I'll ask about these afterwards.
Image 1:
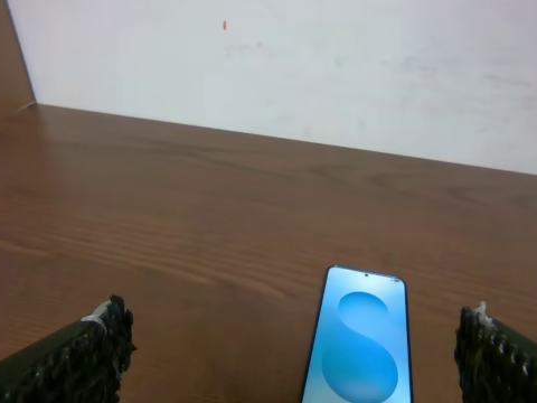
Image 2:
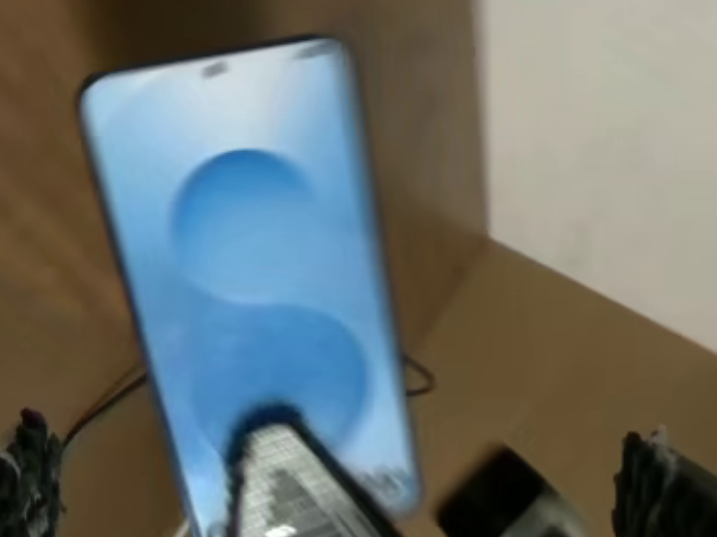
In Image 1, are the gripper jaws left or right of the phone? Left
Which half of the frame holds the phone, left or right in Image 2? Left
